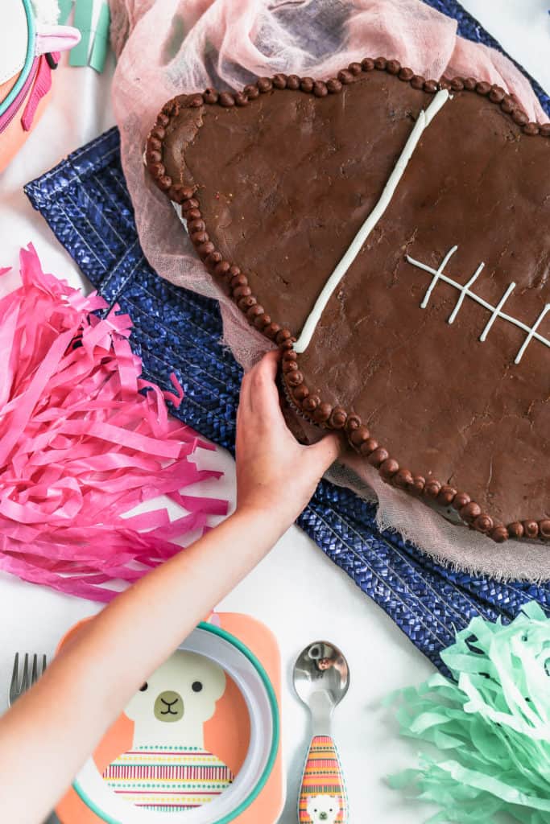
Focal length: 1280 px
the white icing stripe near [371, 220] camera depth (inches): 31.8
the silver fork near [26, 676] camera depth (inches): 30.1
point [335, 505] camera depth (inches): 32.6
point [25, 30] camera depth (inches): 31.6
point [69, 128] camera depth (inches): 35.7
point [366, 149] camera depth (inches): 32.3
